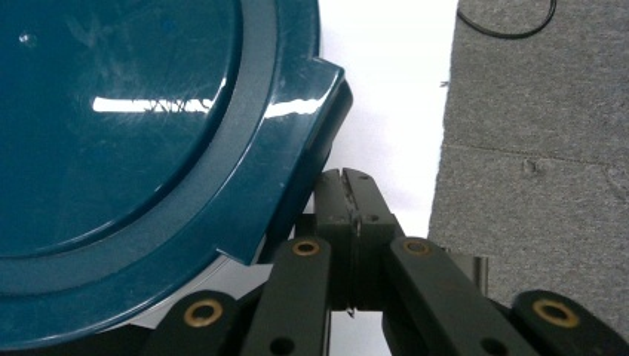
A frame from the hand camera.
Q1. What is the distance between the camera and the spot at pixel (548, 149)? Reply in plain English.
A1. Along the camera's viewing axis, the spot at pixel (548, 149) is 95.7 cm out.

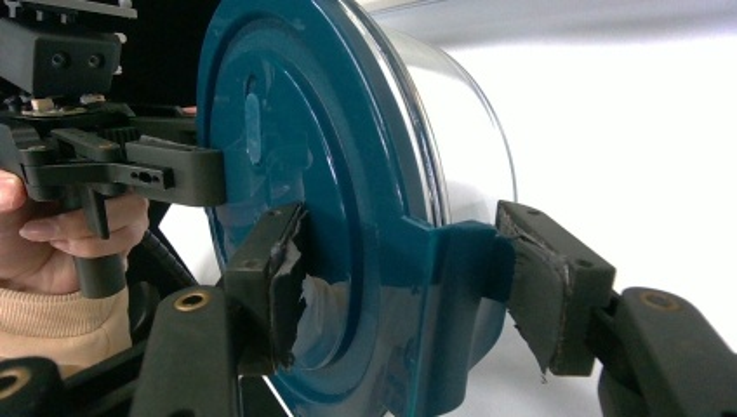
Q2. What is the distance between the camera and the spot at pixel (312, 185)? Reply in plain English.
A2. Along the camera's viewing axis, the spot at pixel (312, 185) is 9.6 cm out.

